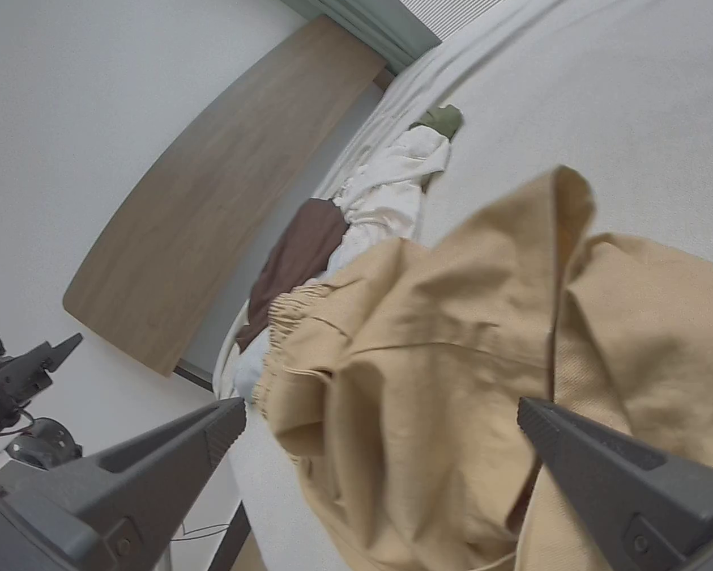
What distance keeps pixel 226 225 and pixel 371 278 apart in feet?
2.65

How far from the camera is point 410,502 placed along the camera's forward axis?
0.359 ft

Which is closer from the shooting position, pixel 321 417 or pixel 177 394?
pixel 321 417

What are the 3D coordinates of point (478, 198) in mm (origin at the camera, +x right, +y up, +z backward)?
(120, 84, -266)

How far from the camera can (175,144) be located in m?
0.78

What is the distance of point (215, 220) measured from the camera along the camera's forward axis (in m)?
0.84

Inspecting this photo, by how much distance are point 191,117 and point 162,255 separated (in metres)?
0.48

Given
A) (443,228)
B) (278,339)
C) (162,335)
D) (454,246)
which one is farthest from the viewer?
(162,335)

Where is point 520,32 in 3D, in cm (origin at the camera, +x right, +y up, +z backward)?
(29.8, 46.2, -37.1)

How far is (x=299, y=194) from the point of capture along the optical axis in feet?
3.30

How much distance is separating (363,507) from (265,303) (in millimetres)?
431

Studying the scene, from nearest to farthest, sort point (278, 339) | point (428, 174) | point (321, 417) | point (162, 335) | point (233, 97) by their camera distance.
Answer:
point (321, 417), point (278, 339), point (428, 174), point (162, 335), point (233, 97)

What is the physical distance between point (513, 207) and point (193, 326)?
898 mm

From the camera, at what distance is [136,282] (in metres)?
0.74

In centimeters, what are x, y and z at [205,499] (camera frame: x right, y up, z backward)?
(-53.0, -75.0, -84.8)

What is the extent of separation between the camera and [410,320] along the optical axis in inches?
4.28

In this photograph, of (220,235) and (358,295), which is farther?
(220,235)

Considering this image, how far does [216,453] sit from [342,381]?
2.25 inches

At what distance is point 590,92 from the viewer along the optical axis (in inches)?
7.48

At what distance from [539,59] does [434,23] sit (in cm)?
100.2

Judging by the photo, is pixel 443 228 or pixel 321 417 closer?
pixel 321 417

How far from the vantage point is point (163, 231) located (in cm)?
77.1

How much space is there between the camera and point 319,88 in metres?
0.98
